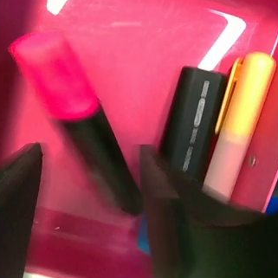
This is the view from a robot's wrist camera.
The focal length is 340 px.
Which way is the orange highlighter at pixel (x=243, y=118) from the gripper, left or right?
Right, I think.

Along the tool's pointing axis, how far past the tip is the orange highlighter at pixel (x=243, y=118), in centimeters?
Close to 1.9 centimeters.

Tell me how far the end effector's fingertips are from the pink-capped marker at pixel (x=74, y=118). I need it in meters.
Looks like 0.016 meters.

